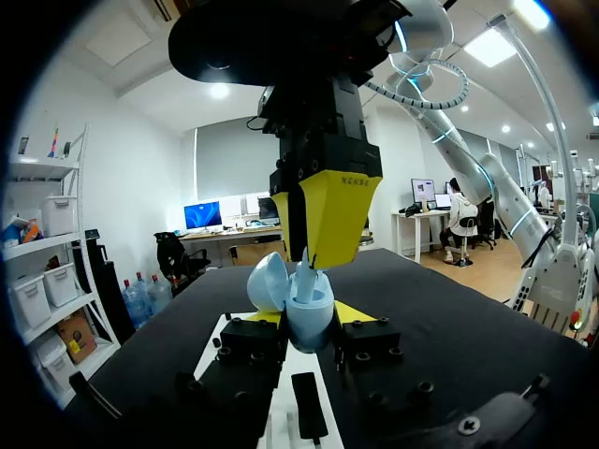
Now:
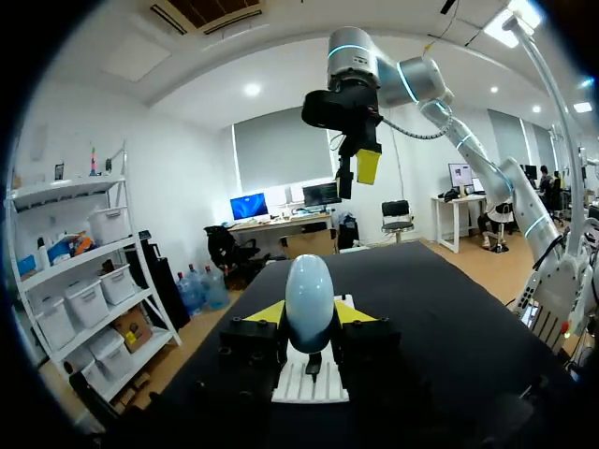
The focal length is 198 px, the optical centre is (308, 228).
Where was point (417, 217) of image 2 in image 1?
[377, 232]
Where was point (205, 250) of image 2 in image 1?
[154, 258]
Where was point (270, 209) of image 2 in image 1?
[224, 219]
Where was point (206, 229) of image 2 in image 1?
[156, 235]
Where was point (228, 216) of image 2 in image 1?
[181, 224]
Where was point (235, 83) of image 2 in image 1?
[204, 83]
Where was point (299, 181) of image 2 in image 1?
[255, 192]
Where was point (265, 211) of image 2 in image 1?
[218, 222]
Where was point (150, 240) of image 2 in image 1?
[98, 241]
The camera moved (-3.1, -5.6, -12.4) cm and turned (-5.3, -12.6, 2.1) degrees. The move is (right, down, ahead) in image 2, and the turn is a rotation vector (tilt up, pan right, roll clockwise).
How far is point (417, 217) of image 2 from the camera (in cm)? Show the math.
In image 1: (377, 232)
Lens distortion: too large to triangulate
Depth ≈ 267.9 cm
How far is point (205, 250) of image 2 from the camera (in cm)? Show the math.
In image 1: (154, 258)
Lens distortion: too large to triangulate
Depth ≈ 248.2 cm
